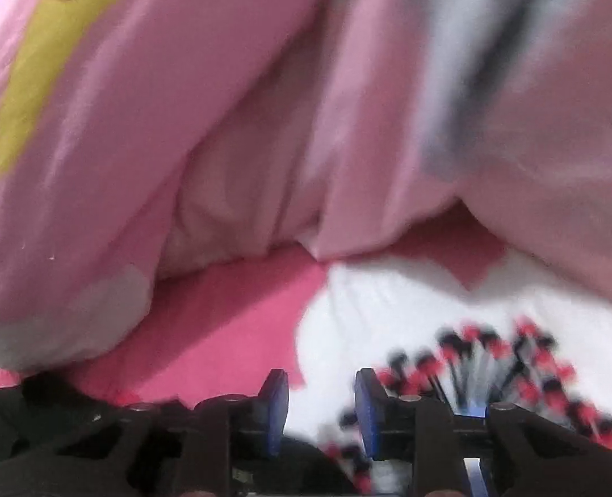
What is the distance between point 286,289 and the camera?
26.9cm

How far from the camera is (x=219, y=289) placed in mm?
297

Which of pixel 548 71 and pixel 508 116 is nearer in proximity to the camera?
pixel 548 71

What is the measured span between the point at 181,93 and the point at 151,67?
0.074 ft

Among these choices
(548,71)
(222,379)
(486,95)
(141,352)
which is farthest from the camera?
(141,352)

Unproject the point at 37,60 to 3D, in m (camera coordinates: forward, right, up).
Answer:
(0.148, -0.119, 0.085)

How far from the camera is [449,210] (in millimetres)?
249

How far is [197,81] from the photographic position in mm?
196

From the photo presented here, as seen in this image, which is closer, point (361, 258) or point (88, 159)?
point (88, 159)

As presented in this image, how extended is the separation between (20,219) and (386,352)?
20.0 cm

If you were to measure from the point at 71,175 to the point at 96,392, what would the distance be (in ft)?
0.597

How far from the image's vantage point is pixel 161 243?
0.283 m

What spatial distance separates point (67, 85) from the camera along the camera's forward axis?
159 mm

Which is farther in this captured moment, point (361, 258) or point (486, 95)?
point (361, 258)

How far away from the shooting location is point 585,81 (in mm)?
106

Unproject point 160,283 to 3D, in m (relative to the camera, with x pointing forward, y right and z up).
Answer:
(0.332, -0.118, -0.027)

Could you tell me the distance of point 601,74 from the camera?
0.101m

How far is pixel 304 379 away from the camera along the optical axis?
218 mm

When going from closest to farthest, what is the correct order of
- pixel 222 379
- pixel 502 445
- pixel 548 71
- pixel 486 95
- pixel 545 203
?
pixel 502 445 < pixel 548 71 < pixel 486 95 < pixel 545 203 < pixel 222 379

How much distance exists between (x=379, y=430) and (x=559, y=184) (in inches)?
4.46

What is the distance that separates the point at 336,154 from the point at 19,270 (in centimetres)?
18.2

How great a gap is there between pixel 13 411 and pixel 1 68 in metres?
0.295

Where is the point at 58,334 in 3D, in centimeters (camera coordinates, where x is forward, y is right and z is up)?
(25.0, -16.8, -5.5)
